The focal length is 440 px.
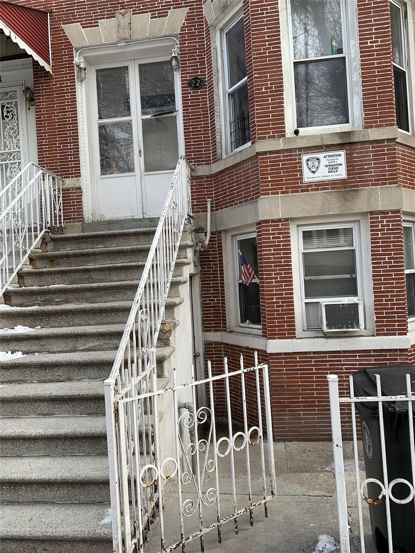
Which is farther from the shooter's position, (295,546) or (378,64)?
(378,64)

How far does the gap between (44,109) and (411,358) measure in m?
7.20

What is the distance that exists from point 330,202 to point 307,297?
4.33 feet

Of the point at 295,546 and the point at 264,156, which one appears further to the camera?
the point at 264,156

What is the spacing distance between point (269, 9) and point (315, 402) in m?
5.36

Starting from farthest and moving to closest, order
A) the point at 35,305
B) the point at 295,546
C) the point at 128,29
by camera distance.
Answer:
the point at 128,29, the point at 35,305, the point at 295,546

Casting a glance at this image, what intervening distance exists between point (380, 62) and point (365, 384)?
4589 millimetres

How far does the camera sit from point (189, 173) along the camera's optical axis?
7023 mm

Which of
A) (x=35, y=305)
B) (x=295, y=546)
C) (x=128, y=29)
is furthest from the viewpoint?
(x=128, y=29)

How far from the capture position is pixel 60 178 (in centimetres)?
749

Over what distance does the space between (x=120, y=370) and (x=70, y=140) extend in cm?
505

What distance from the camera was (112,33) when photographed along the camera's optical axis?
7.39 metres

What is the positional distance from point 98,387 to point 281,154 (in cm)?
382

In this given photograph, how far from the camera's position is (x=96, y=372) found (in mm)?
4539

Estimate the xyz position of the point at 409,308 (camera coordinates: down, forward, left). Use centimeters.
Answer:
(45, 618, -288)

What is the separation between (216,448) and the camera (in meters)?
3.26

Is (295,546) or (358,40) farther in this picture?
(358,40)

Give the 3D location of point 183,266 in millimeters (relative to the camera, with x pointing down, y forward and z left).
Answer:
(-127, 5699, 316)

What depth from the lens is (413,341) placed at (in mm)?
5777

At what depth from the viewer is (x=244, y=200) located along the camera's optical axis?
6.37m

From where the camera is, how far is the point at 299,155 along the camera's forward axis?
5879 mm

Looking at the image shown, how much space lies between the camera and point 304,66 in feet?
19.9

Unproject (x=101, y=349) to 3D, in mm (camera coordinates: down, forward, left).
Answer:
(809, 4797, 1168)
